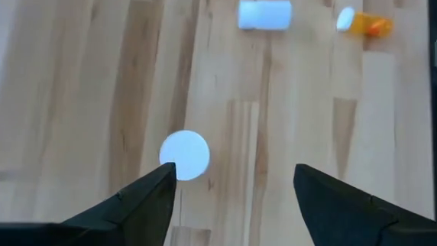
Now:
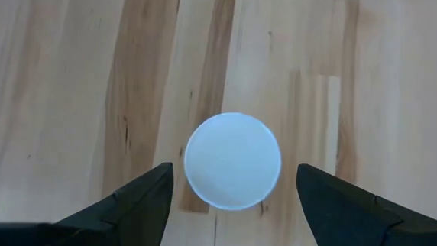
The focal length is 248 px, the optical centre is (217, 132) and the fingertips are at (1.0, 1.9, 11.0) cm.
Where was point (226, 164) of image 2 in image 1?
[181, 157]
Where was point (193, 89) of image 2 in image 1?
[166, 113]
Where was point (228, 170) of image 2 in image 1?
[182, 160]
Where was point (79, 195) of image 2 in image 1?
[93, 184]
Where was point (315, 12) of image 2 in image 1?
[244, 61]
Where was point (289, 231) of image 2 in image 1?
[226, 199]
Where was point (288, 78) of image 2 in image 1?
[226, 104]
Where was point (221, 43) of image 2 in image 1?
[183, 84]
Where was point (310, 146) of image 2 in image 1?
[240, 146]
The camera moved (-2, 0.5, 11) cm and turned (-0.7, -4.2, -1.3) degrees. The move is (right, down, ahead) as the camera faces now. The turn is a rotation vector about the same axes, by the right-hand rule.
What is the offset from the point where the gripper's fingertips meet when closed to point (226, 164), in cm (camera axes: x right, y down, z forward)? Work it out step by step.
Same point in image 1: (181, 157)
Lens distortion: small
With the camera's turn undone = (181, 157) rotated by (0.7, 4.2, 1.3) degrees = (199, 153)
Disparity in x = 199 − 226 = -27 px
Pixels from centre = 199 − 217 = -18 px
Depth = (focal length × move right − pixels from centre × move ahead) / disparity = (248 × (-2) − (-18) × 11) / (-27) = (-496 − (-198)) / (-27) = -298 / (-27) = 11.0 cm
Right of the camera = (x − centre x) × depth / focal length = (226 − 217) × 11.0 / 248 = 0.4 cm
Down from the camera = (y − centre y) × depth / focal length = (164 − 132) × 11.0 / 248 = 1.4 cm
Offset = (right, down, depth) − fingertips = (0.4, 1.4, 11.0) − (1.0, 1.9, 11.0) = (-0.6, -0.5, 0.0) cm
Is that point where the fingertips would close? yes
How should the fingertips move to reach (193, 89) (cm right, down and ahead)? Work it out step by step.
Same point in image 1: (166, 113)
Lens distortion: small, but the parallax is too slight for a reliable depth
Depth ≈ 18.6 cm
Right of the camera = (x − centre x) × depth / focal length = (193 − 217) × 18.6 / 248 = -1.8 cm
Down from the camera = (y − centre y) × depth / focal length = (89 − 132) × 18.6 / 248 = -3.2 cm
Offset = (right, down, depth) − fingertips = (-1.8, -3.2, 18.6) − (1.0, 1.9, 11.0) = (-2.8, -5.1, 7.6) cm
Is that point where the fingertips would close? no
